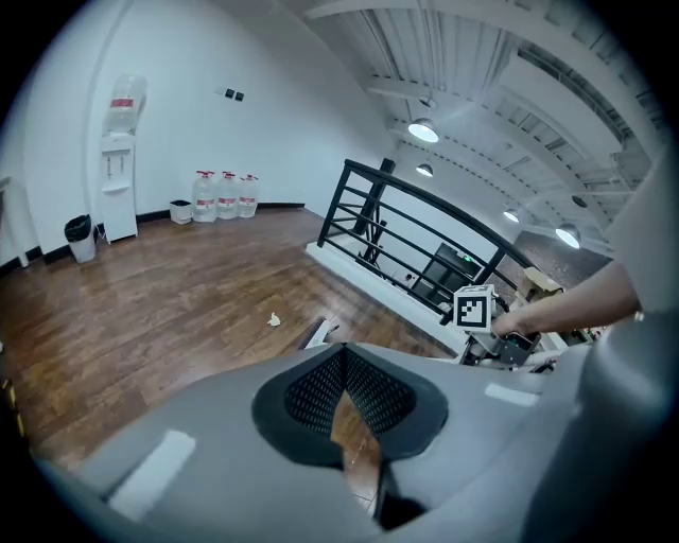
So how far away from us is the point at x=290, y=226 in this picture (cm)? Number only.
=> 213.3
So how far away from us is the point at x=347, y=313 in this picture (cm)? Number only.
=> 117.7
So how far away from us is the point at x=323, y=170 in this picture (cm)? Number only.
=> 289.2
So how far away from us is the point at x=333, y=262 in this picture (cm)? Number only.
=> 160.9
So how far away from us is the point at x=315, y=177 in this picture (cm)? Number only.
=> 285.8
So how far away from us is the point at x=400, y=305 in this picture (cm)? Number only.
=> 139.1
